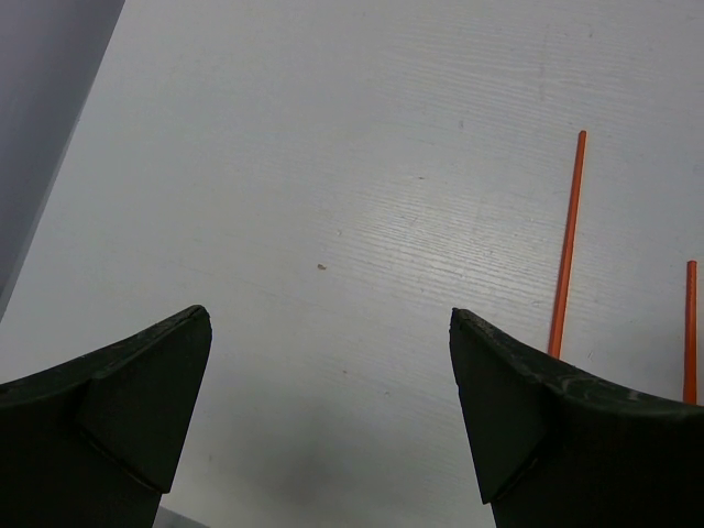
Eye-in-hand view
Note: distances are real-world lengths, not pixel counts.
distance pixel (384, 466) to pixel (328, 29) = 34.3cm
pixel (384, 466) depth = 30.1cm
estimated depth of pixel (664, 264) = 29.3cm
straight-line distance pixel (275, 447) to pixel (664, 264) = 30.2cm
